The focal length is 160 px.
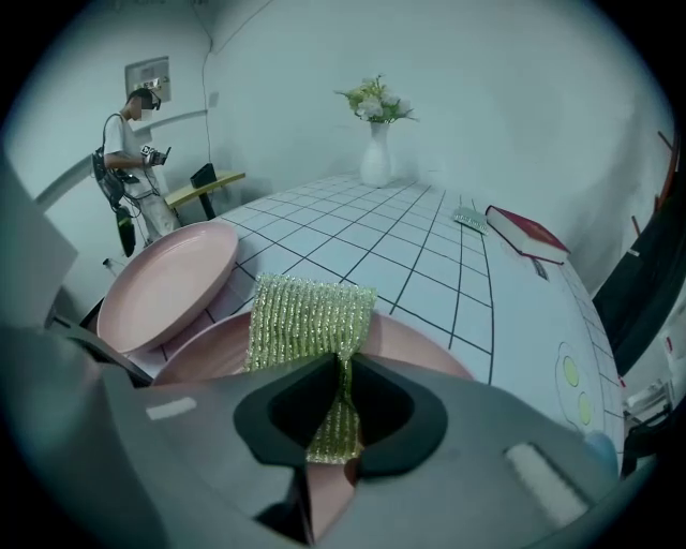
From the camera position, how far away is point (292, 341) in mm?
112

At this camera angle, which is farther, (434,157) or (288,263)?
(434,157)

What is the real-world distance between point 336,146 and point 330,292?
972mm

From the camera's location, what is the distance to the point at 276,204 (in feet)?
1.22

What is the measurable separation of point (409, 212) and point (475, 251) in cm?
16.9

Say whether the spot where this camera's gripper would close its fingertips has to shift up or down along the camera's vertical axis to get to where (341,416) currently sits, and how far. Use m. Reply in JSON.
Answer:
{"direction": "down", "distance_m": 0.050}

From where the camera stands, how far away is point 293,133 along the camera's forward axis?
2.727ft

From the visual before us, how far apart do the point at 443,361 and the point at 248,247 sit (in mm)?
287

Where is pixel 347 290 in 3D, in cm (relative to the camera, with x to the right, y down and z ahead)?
(0.3, 1.1, 12.2)

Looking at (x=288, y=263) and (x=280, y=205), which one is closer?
(x=288, y=263)

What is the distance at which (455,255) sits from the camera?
0.778 ft

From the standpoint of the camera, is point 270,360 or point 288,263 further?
point 288,263

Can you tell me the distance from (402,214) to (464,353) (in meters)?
0.30

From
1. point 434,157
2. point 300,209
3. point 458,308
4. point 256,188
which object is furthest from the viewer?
point 256,188

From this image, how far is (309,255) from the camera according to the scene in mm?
224

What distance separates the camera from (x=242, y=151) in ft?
3.89

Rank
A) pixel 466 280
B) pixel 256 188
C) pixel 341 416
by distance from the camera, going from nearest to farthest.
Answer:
pixel 341 416 → pixel 466 280 → pixel 256 188

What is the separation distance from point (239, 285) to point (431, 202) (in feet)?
1.70

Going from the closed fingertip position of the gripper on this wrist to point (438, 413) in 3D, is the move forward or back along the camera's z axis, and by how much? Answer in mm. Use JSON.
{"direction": "back", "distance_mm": 64}

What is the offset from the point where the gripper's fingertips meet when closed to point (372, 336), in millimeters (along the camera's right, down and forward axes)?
(30, -4, 18)

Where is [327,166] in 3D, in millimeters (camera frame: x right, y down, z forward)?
(-98, -656, 868)

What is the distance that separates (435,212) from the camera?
0.37 meters

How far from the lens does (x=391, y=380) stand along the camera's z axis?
2.74 inches

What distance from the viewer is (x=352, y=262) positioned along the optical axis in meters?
0.22

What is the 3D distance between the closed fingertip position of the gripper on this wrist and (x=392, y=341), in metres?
0.05

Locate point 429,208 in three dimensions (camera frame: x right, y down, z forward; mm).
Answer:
(229, -178, 384)
